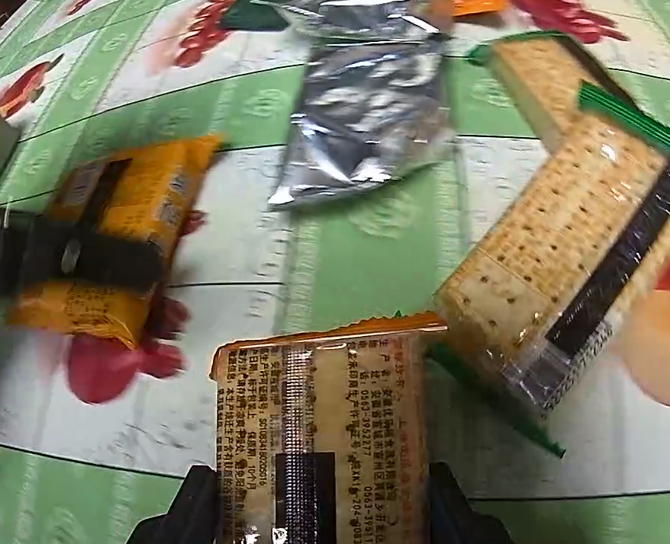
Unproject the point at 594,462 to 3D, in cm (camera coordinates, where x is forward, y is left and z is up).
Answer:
(11.0, -7.4, -5.0)

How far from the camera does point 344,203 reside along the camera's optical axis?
17.0 centimetres

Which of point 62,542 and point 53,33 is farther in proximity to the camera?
point 53,33

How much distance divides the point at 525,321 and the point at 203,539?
0.092 m

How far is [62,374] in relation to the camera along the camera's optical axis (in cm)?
15.7

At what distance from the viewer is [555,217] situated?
0.122m

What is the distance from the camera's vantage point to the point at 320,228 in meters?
0.167

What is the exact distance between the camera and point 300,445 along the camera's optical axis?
0.105 m

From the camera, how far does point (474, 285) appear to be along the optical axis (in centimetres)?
12.1

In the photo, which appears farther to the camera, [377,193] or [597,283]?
[377,193]

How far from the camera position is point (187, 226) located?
180 mm

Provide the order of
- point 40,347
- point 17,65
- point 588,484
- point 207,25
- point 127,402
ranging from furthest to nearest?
point 17,65, point 207,25, point 40,347, point 127,402, point 588,484

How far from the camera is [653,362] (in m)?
0.121

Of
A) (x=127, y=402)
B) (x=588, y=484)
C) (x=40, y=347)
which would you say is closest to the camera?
(x=588, y=484)

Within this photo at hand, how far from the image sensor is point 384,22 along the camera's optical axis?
7.54 inches

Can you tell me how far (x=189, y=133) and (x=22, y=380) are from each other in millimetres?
135

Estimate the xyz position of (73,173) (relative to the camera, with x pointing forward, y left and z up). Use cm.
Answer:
(19.0, 11.8, 5.0)

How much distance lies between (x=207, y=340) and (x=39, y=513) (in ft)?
0.305

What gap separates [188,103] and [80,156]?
6.7cm

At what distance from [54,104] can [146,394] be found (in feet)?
0.802

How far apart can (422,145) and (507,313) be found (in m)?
0.070

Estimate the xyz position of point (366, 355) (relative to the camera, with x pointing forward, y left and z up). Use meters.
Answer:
(0.114, -0.008, -0.020)

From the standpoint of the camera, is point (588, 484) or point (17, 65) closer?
point (588, 484)
